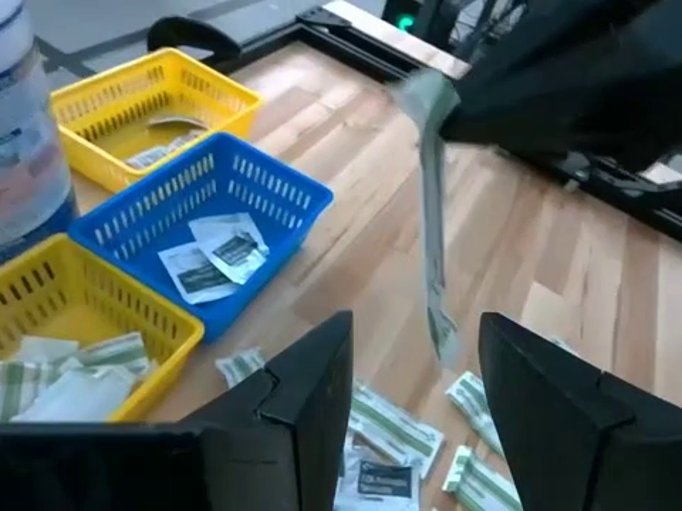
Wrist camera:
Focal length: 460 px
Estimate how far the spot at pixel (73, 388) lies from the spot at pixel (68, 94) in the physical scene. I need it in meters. 0.241
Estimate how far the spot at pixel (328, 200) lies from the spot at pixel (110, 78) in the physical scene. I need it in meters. 0.218
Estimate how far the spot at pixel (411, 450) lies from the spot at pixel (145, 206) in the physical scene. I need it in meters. 0.253
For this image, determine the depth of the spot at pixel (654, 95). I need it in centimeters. 12.3
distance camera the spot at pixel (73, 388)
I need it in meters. 0.262
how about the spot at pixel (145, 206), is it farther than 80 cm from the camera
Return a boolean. False
